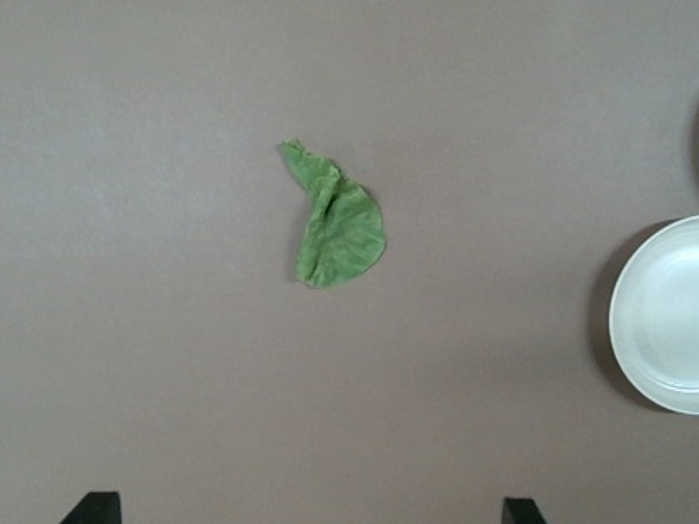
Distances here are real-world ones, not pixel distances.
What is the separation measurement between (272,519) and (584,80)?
21.28 inches

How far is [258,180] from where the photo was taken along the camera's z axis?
63.4cm

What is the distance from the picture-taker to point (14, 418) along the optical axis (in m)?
0.65

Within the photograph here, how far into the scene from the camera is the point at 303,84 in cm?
62.8

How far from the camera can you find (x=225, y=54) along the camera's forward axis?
0.62m

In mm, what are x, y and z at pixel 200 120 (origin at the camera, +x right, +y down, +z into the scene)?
(-144, -136, 630)

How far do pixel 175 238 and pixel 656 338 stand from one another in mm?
488

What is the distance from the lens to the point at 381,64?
62.6 cm

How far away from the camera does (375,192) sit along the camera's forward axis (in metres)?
0.64

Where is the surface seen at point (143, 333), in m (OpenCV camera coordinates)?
(-0.205, 0.072, 0.644)

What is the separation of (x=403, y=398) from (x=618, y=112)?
1.155ft

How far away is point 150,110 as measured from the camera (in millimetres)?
629

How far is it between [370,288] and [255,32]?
27.0cm

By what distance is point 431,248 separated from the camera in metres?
0.64

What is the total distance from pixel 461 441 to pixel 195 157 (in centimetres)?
39.0

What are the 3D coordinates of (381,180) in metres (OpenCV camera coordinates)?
(0.032, -0.079, 0.634)

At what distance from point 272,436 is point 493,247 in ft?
0.96

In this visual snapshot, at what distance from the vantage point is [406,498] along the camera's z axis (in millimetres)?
657
